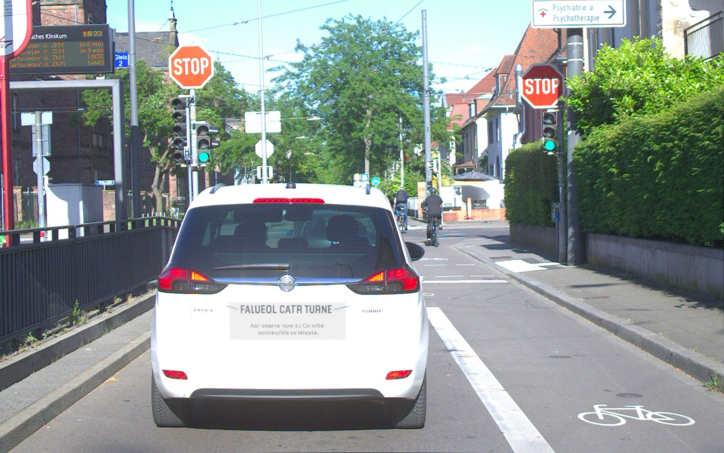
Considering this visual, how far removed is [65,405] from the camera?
9059 mm

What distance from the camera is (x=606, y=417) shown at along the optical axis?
9257 millimetres

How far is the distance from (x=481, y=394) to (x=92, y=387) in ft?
9.94

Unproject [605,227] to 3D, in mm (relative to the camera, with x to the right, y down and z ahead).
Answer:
(4520, 93, 23813)

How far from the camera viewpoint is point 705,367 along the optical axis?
1115 centimetres

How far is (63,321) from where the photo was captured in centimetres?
1178

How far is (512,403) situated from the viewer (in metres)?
9.87

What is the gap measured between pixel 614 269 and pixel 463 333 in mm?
9070

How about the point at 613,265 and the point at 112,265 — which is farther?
the point at 613,265

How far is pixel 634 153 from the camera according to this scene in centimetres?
2057

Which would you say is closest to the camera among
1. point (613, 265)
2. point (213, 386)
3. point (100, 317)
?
point (213, 386)

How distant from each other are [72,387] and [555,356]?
502cm

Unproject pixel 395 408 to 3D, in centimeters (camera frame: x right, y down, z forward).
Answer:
(22, 111, 779)

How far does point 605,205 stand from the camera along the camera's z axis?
2337cm

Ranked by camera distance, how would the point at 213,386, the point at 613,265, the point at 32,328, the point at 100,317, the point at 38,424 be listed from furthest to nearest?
the point at 613,265
the point at 100,317
the point at 32,328
the point at 38,424
the point at 213,386

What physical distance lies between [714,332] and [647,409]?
3968mm

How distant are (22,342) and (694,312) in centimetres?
800

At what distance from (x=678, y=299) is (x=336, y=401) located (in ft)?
33.3

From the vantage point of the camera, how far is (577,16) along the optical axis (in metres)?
24.5

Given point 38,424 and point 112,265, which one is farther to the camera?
point 112,265

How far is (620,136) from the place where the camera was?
21.5 m

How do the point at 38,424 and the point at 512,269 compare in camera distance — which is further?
the point at 512,269

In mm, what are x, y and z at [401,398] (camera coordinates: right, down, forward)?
(250, 1043, 7721)
